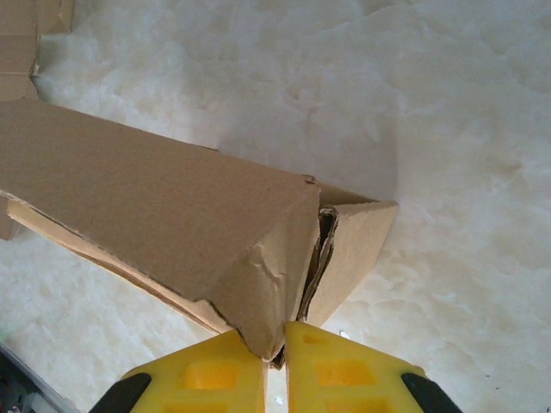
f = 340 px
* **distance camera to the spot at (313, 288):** 10.3 centimeters.
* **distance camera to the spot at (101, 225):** 7.1 centimeters.
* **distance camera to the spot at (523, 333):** 19.9 centimeters.
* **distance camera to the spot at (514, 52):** 20.2 centimeters.
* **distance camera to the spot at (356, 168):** 24.1 centimeters.
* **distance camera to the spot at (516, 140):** 20.1 centimeters.
